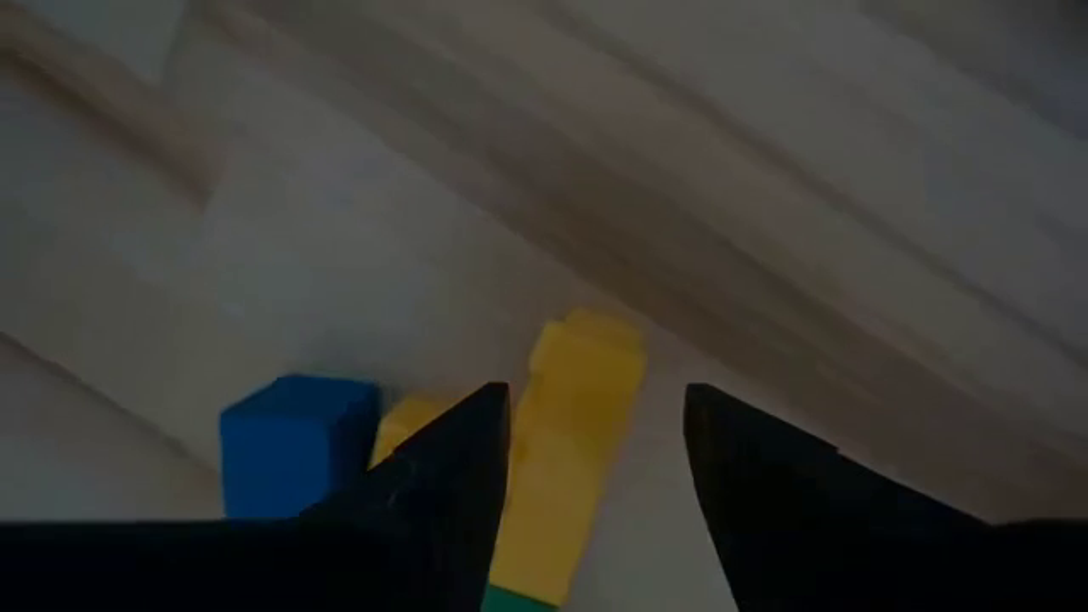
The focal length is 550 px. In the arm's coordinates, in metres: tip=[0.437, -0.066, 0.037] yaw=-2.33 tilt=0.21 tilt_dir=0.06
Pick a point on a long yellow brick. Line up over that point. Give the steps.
Long yellow brick: pixel (573, 434)
Where the gripper would land: (606, 385)
Offset right in the picture: about -0.007 m
Offset up in the picture: about -0.012 m
Picture right, in the arm's axes = (cos(yaw), sin(yaw)) = (cos(-2.33), sin(-2.33)) = (-0.688, -0.725)
Picture up, in the arm's axes = (-sin(yaw), cos(yaw)) = (0.725, -0.688)
Move = offset right * picture right + offset up * picture up = -0.007 * (-0.688, -0.725) + (-0.012) * (0.725, -0.688) = (-0.004, 0.013) m
Goal = tip + move = (0.437, -0.066) + (-0.004, 0.013) = (0.433, -0.053) m
Distance to move = sqrt((-0.004)^2 + 0.013^2) = 0.014 m
Already lined up (within 0.02 m)? 0.014 < 0.02, so yes
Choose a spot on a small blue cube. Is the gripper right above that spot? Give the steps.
Small blue cube: pixel (300, 439)
Where the gripper would land: (606, 385)
Offset right in the picture: about -0.073 m
Offset up in the picture: about -0.018 m
Picture right, in the arm's axes = (cos(yaw), sin(yaw)) = (cos(-2.33), sin(-2.33)) = (-0.688, -0.725)
Picture up, in the arm's axes = (-sin(yaw), cos(yaw)) = (0.725, -0.688)
Move = offset right * picture right + offset up * picture up = -0.073 * (-0.688, -0.725) + (-0.018) * (0.725, -0.688) = (0.037, 0.065) m
Goal = tip + move = (0.437, -0.066) + (0.037, 0.065) = (0.474, -0.001) m
Distance to move = sqrt(0.037^2 + 0.065^2) = 0.075 m
Lined up (within 0.02 m)? 0.075 >= 0.02, so no
